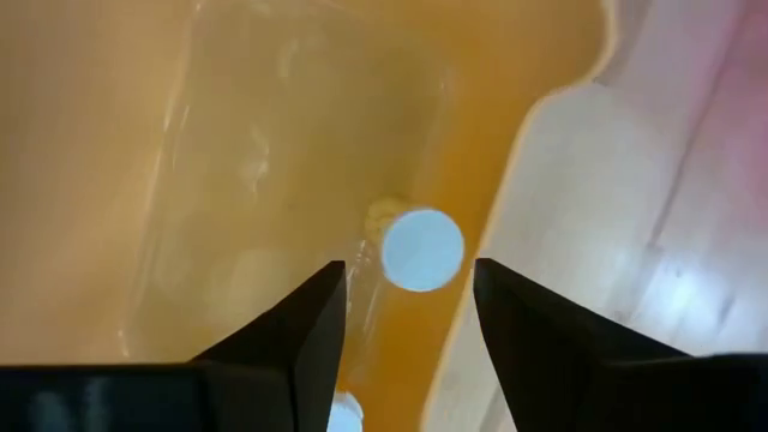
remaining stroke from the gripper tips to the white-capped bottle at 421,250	0.014 m.
